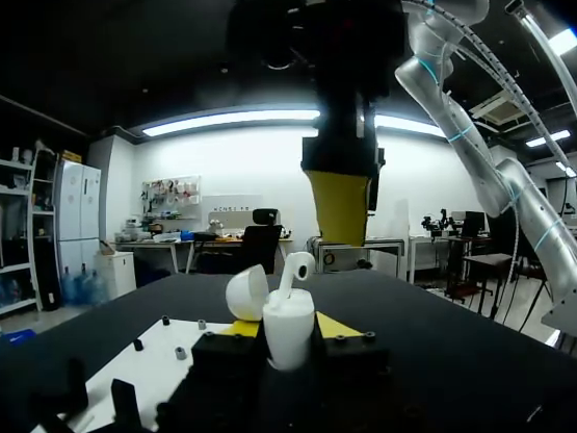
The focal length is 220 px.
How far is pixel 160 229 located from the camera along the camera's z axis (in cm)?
301.9

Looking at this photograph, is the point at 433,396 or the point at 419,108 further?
the point at 419,108

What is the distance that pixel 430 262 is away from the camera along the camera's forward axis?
9.755 ft

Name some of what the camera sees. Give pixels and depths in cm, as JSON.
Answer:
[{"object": "white earbud case", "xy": [288, 329], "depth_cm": 9.1}]

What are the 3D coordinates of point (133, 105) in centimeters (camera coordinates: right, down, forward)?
(-274.0, -202.4, 280.2)

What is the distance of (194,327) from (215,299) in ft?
0.520

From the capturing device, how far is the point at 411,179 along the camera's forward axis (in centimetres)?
311.0

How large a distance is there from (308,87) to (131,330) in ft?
11.740

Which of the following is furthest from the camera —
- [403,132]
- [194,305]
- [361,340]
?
[403,132]

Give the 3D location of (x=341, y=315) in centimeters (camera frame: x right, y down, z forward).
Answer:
(8.7, 16.1, 32.5)

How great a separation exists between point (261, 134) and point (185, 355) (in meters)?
3.405

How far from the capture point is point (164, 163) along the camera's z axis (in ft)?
10.576

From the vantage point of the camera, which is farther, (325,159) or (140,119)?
(140,119)

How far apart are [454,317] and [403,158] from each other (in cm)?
351.8

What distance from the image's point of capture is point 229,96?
9.996 ft

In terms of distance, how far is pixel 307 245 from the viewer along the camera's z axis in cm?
290.0

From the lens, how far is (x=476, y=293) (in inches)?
78.78

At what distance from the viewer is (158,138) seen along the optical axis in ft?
10.779
